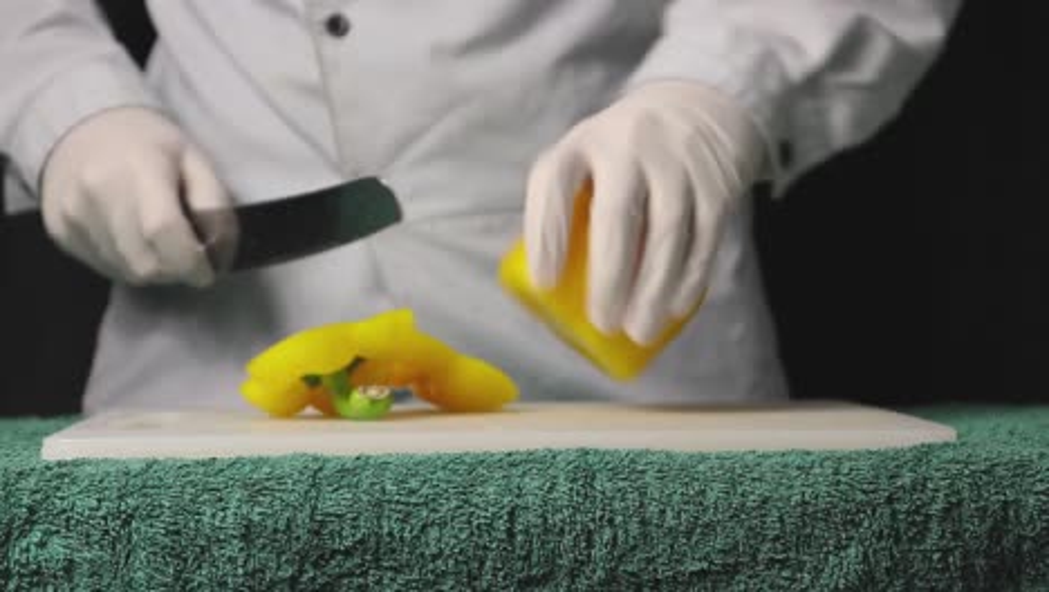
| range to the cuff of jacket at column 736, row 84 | 132 cm. |
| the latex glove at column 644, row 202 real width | 10 cm. |
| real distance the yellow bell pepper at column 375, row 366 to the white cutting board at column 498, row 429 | 11 cm. |
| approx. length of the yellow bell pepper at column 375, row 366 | 14 cm. |
